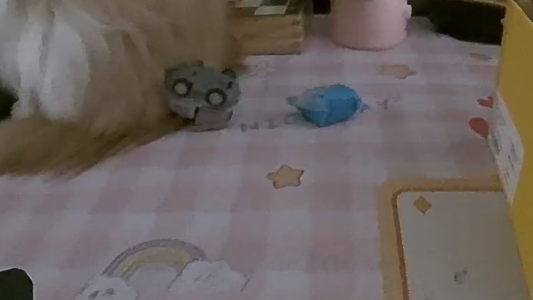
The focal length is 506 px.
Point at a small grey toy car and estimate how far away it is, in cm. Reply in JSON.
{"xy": [201, 93], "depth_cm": 38.4}
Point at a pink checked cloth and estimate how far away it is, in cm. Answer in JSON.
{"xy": [251, 191], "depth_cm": 34.4}
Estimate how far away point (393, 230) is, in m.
0.306
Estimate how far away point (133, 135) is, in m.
0.395
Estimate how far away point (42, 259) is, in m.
0.303
